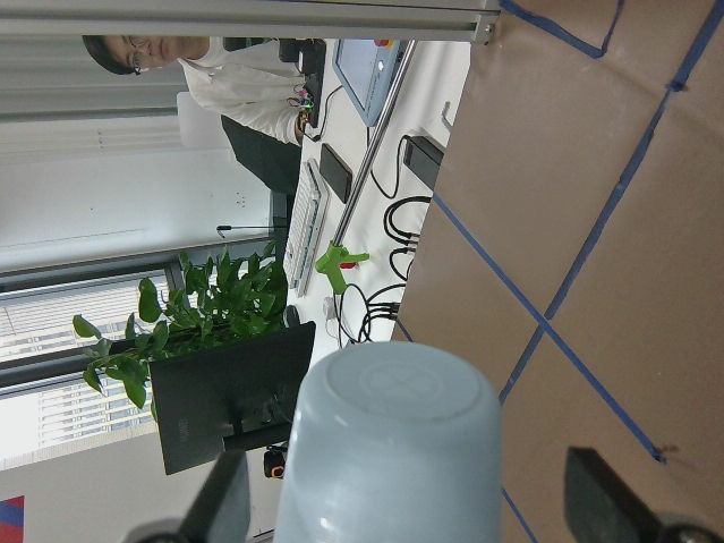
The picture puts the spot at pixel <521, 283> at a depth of 568 millimetres.
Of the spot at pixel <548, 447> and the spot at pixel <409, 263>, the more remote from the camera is the spot at pixel <409, 263>.
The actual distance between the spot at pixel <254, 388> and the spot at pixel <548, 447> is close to 671 millimetres.
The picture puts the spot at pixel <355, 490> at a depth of 136 millimetres.
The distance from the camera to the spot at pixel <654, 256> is 418 millimetres.
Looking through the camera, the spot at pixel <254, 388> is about 1088 millimetres away.
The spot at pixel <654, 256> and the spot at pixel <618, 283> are 44 millimetres apart.
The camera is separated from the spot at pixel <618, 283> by 454 millimetres.
